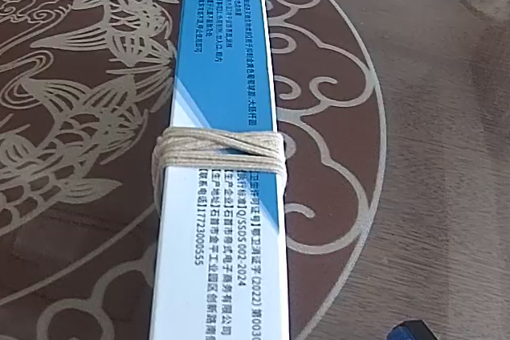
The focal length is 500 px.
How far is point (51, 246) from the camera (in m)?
0.133
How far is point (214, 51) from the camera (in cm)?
11.4
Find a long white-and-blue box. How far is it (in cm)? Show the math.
Location: (223, 268)
Opposite edges: (155, 277), (287, 278)
Size in the image = √((287 − 155)² + (278 − 277)²) = 132 px
True size ≈ 2.2 cm
Distance = focal length × true size / size in the image = 500 × 2.2 / 132 = 8.3 cm
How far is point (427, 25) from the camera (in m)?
0.199
